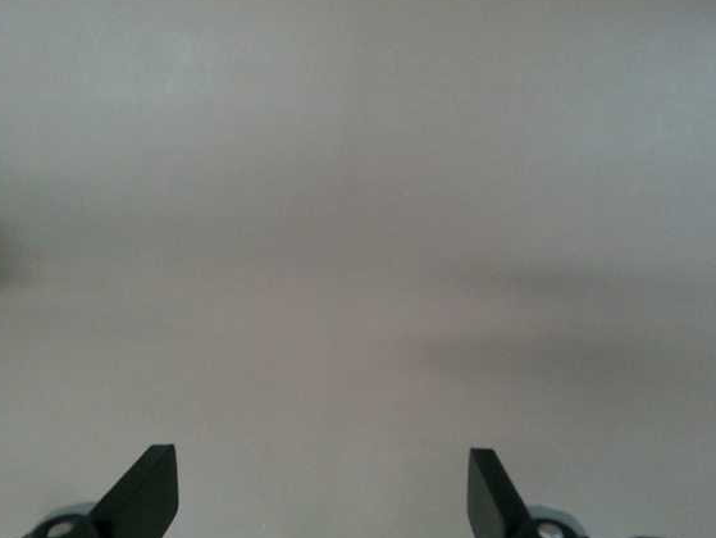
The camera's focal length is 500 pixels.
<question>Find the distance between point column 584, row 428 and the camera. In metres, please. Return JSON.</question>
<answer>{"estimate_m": 0.576}</answer>
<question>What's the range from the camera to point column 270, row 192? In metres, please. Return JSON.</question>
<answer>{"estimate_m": 0.519}</answer>
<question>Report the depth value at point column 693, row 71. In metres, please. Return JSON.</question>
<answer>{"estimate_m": 0.478}</answer>
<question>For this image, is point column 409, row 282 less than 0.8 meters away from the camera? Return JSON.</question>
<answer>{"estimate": true}</answer>
